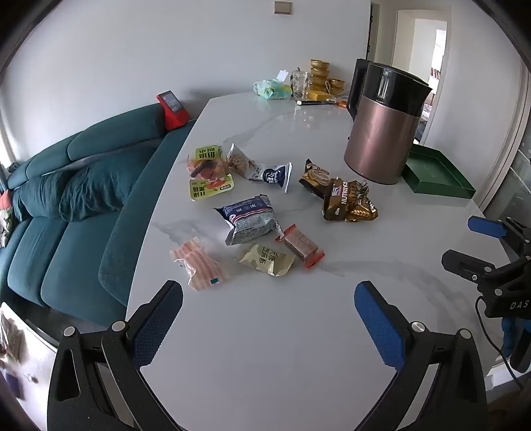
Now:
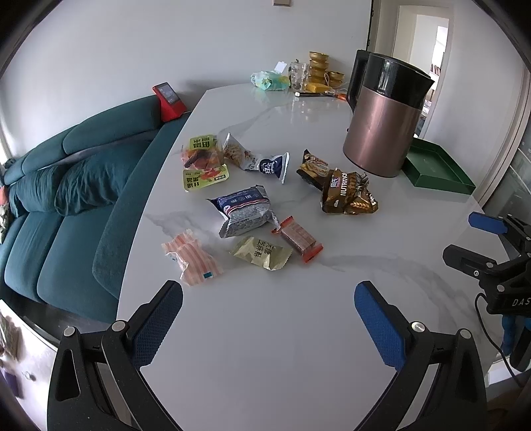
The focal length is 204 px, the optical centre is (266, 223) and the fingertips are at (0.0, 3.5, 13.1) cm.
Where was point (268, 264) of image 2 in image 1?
[272, 270]
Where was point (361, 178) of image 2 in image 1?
[361, 186]
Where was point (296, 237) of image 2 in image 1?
[299, 244]
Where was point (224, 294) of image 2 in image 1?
[230, 299]
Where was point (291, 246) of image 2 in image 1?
[294, 253]
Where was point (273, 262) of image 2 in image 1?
[277, 268]
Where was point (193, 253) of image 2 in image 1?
[200, 260]
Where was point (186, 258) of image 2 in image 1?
[193, 264]
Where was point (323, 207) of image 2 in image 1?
[324, 215]
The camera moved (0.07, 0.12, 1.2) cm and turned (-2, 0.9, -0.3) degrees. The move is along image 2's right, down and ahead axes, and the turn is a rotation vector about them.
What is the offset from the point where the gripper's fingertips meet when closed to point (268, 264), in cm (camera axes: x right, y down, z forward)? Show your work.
Match in image 1: (272, 270)
Lens distortion: small
Corrected for the turn = (272, 270) rotated by (2, -0.9, 0.3) degrees = (269, 263)
Disparity in x = 269 - 268 = 1 px, too small to triangulate
Depth ~ 21.9 cm
Right of the camera = (x - centre x) * depth / focal length = (268 - 266) * 21.9 / 204 = 0.2 cm
Down from the camera = (y - centre y) * depth / focal length = (264 - 223) * 21.9 / 204 = 4.4 cm
Offset = (right, down, depth) - fingertips = (0.2, 4.4, 21.9) - (0.0, 3.5, 13.1) = (0.2, 0.9, 8.8) cm
Between the fingers? no
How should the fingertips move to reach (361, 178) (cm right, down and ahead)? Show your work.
Match in image 1: (361, 186)
Lens distortion: small
Corrected for the turn = (361, 186) rotated by (2, -0.9, 0.3) degrees = (358, 179)
Disparity in x = 358 - 361 = -3 px, too small to triangulate
Depth ~ 29.1 cm
Right of the camera ~ 15.1 cm
Down from the camera ~ -7.1 cm
Offset = (right, down, depth) - fingertips = (15.1, -7.1, 29.1) - (0.0, 3.5, 13.1) = (15.1, -10.6, 16.0) cm
Between the fingers? no
